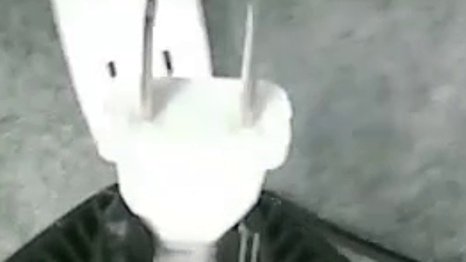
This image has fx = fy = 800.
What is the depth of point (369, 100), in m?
0.201
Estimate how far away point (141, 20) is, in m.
0.168
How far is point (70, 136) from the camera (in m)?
0.197
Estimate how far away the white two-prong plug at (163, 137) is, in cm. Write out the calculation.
Real size ≈ 2.5 cm
Opposite edges: (105, 113), (263, 179)
Apparent size = sqrt((263 - 105)^2 + (179 - 113)^2) = 171 px
Depth = focal length * real size / apparent size = 800 * 2.5 / 171 = 11.7 cm
